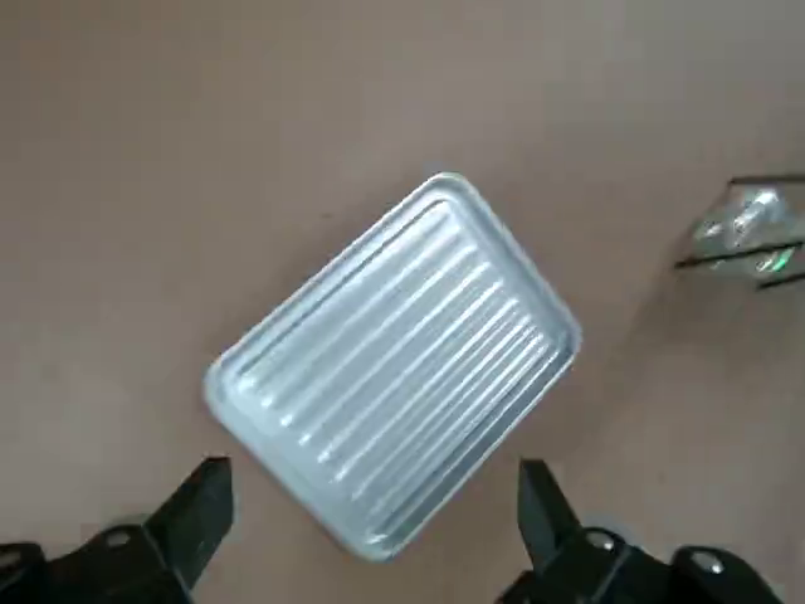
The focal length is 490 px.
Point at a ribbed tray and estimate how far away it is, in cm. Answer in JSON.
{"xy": [393, 361], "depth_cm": 38.5}
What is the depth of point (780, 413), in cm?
50.9
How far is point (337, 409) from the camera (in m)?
0.370
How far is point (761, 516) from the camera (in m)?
0.496
